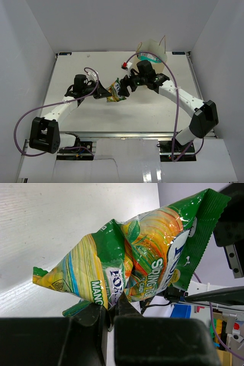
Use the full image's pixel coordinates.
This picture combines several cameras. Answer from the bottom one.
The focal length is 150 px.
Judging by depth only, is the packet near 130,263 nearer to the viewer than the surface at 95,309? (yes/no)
No
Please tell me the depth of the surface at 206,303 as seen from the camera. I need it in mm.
450
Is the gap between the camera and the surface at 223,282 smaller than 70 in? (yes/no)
Yes
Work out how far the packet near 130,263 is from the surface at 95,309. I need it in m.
0.04
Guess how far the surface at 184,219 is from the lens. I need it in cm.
11
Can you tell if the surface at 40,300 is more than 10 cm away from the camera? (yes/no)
Yes
